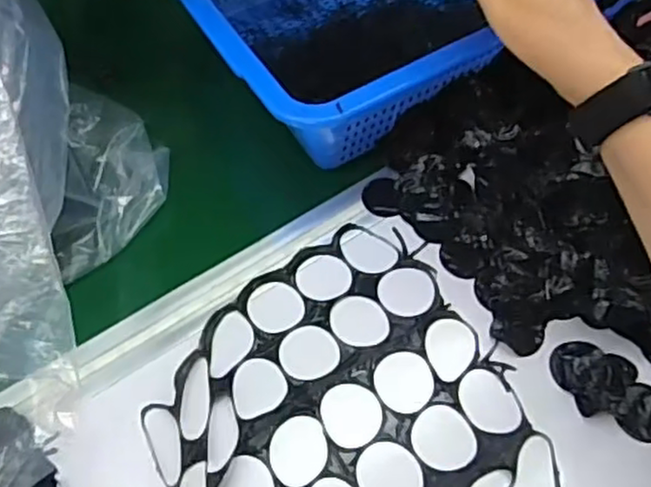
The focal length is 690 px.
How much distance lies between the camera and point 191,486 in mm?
432

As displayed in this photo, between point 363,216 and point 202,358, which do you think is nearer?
point 202,358

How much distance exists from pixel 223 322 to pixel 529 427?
21.0 centimetres

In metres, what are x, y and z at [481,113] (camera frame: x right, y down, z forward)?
(0.124, -0.105, 0.550)

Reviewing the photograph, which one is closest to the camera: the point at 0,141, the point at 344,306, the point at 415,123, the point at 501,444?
the point at 0,141

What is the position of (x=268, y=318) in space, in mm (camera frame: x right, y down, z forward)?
(-41, 51, 492)

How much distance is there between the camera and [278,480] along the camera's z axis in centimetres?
44.0

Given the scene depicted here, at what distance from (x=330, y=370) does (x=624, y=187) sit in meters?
0.217

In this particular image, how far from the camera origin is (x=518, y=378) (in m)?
0.470

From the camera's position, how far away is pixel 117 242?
52.7 centimetres

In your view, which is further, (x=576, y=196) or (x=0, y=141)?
(x=576, y=196)

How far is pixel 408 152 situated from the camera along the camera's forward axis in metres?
0.551

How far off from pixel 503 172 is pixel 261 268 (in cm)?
20.1

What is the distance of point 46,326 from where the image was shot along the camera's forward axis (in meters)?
0.359

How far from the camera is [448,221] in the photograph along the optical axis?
1.723ft

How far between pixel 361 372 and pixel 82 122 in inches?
11.60

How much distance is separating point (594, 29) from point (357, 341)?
0.247 m

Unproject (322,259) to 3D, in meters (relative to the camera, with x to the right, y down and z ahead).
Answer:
(-0.003, 0.010, 0.515)

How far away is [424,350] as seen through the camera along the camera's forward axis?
48.0cm

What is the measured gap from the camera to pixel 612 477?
0.439 metres

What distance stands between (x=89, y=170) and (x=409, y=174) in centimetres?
25.2

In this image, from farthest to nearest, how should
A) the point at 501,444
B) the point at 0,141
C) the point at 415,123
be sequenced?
the point at 415,123
the point at 501,444
the point at 0,141
